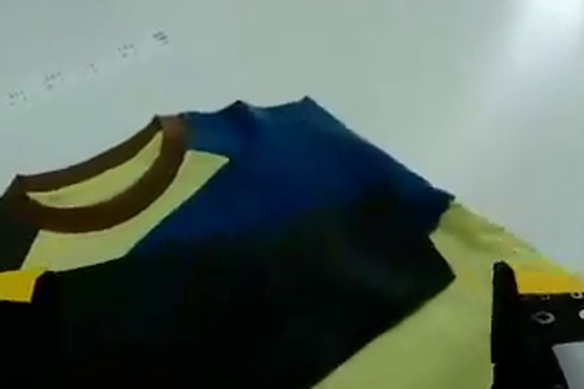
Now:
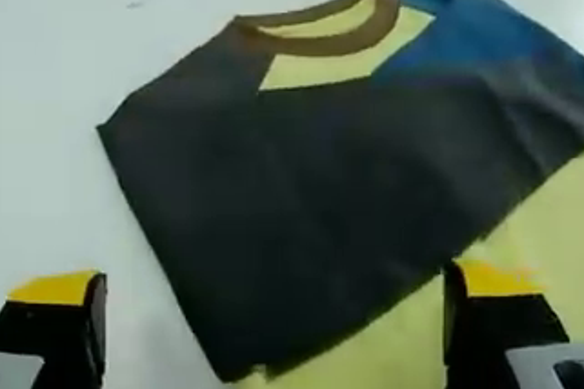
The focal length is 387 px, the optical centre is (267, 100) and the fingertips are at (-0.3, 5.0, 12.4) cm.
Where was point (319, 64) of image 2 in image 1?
[77, 242]
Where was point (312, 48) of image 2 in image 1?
[75, 220]
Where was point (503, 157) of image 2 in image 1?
[263, 359]
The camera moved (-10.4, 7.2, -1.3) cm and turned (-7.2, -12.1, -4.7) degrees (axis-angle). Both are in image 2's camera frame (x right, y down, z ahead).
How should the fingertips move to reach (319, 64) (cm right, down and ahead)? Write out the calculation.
Match in image 1: (77, 242)
Lens distortion: too large to triangulate
Depth ~ 23.8 cm
Right of the camera = (x - centre x) * depth / focal length = (319 - 267) * 23.8 / 387 = 3.2 cm
Down from the camera = (y - centre y) * depth / focal length = (64 - 100) * 23.8 / 387 = -2.2 cm
From the fingertips = (right, down, depth) - fingertips = (3.2, -2.2, 23.8) - (-0.3, 5.0, 12.4) = (3.5, -7.2, 11.4) cm
Between the fingers? no
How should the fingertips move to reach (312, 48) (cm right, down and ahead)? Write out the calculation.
Match in image 1: (75, 220)
Lens distortion: too large to triangulate
Depth ~ 25.0 cm
Right of the camera = (x - centre x) * depth / focal length = (312 - 267) * 25.0 / 387 = 2.9 cm
Down from the camera = (y - centre y) * depth / focal length = (48 - 100) * 25.0 / 387 = -3.4 cm
From the fingertips = (right, down, depth) - fingertips = (2.9, -3.4, 25.0) - (-0.3, 5.0, 12.4) = (3.2, -8.4, 12.6) cm
Between the fingers? no
